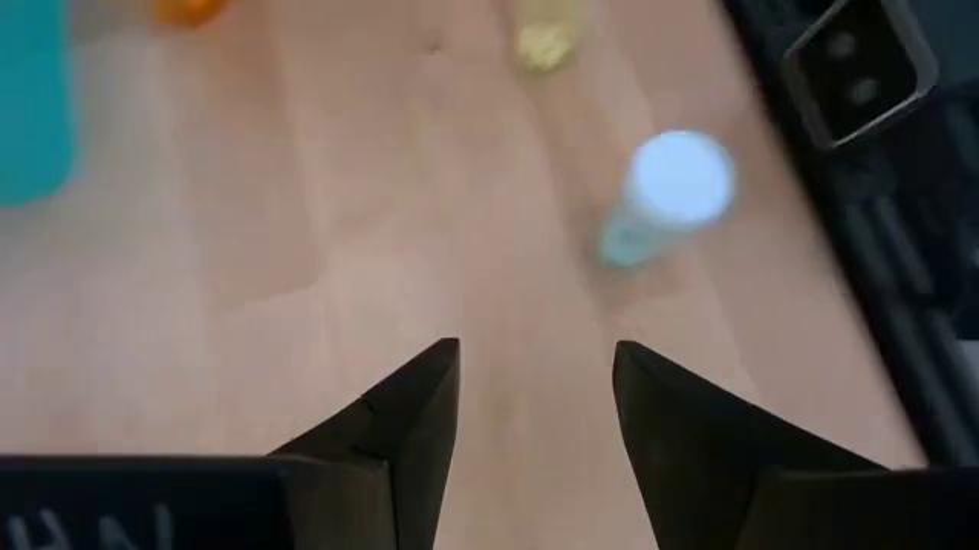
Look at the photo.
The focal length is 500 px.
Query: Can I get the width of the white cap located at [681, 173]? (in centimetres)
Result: 2.7 centimetres
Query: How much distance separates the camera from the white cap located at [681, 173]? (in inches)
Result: 5.2 inches
